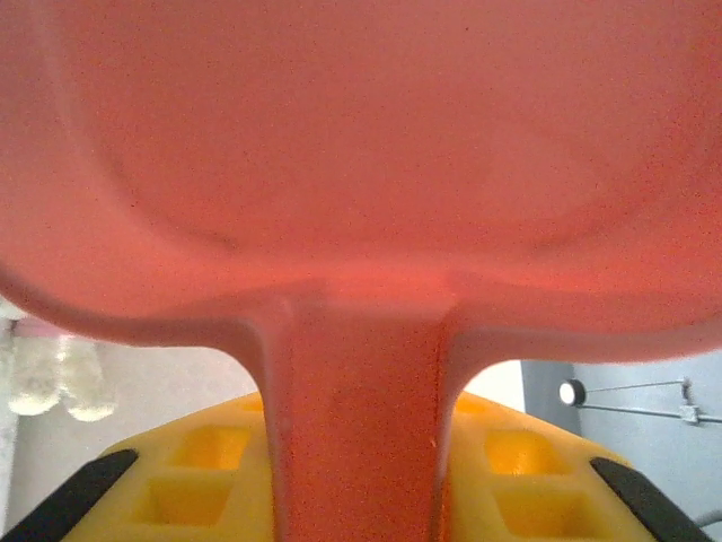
(1) Range to the pink dustpan at (361, 169) (meters)? Return JSON.
Solution: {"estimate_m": 0.080}
(2) I need the actual distance from the spot at pixel (167, 392) to the spot at pixel (396, 526), not the on-screen one. [meters] Return JSON.
Solution: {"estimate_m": 0.833}
(3) Report the depth value at the spot at pixel (46, 421). [meters] Return JSON.
Solution: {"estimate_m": 0.739}
(4) When you look at this picture and think about how far things are from the camera, which would you say is nearer, the spot at pixel (223, 180) or the spot at pixel (167, 392)? Return JSON.
Solution: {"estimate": "spot at pixel (223, 180)"}
(5) Report the depth value at the spot at pixel (335, 363). [meters] Return JSON.
Solution: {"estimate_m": 0.065}
(6) Taking depth into account, what's the distance between the spot at pixel (261, 198) and the pink dustpan at (361, 169) (meters)? Return JSON.
Solution: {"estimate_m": 0.019}
(7) What's the z-distance of the spot at pixel (363, 49) from the camera (meters)? Return JSON.
Solution: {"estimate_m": 0.074}
